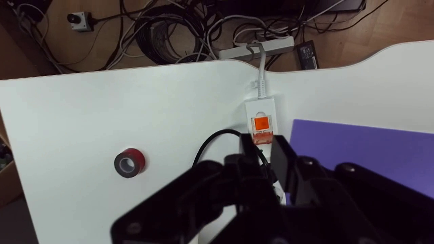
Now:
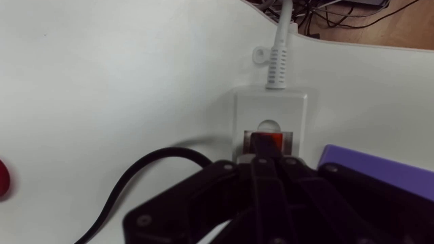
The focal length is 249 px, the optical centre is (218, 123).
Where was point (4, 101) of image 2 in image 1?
[142, 123]
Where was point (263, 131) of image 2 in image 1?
[259, 117]
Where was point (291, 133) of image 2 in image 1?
[270, 115]
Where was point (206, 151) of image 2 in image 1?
[237, 131]
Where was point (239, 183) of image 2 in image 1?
on the gripper
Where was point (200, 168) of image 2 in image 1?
[235, 140]
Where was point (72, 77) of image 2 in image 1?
[172, 107]
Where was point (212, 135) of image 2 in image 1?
[238, 123]
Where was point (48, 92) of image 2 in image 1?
[161, 116]
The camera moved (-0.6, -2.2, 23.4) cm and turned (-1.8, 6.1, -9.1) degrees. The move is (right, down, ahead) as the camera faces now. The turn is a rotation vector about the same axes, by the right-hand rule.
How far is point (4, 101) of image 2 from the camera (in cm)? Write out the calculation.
Same point in image 1: (142, 123)
Lens distortion: small
Without the rotation = (142, 123) rotated by (1.8, -6.1, 9.1) degrees = (114, 100)
Parallax in x = 114 - 4 = 110 px
Pixels from centre = 114 - 218 = -104 px
Depth = (focal length * move right - pixels from centre * move ahead) / parallax = (249 * (-0.6) - (-104) * 23.4) / 110 = (-149.4 - (-2433.6)) / 110 = 2284.2 / 110 = 20.8 cm
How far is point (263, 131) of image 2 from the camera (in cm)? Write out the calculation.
Same point in image 1: (259, 117)
Lens distortion: small
Without the rotation = (259, 117) rotated by (1.8, -6.1, 9.1) degrees = (233, 114)
Parallax in x = 233 - 263 = -30 px
Pixels from centre = 233 - 218 = 15 px
Depth = (focal length * move right - pixels from centre * move ahead) / parallax = (249 * (-0.6) - 15 * 23.4) / (-30) = (-149.4 - 351) / (-30) = -500.4 / (-30) = 16.7 cm
